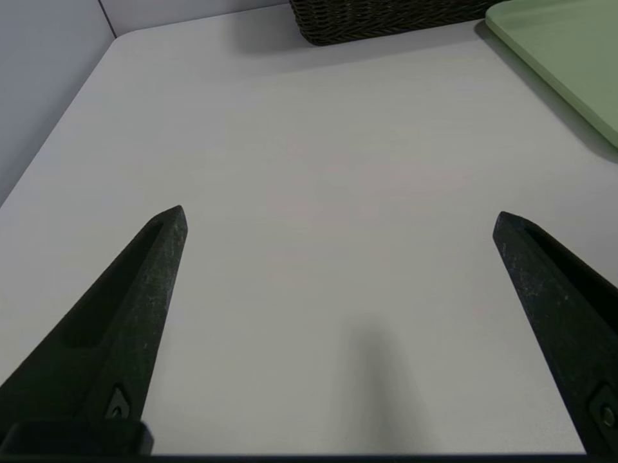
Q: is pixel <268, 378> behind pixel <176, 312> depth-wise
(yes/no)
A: No.
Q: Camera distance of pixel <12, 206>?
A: 30.6 centimetres.
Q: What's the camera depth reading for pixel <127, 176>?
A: 31.1 centimetres.
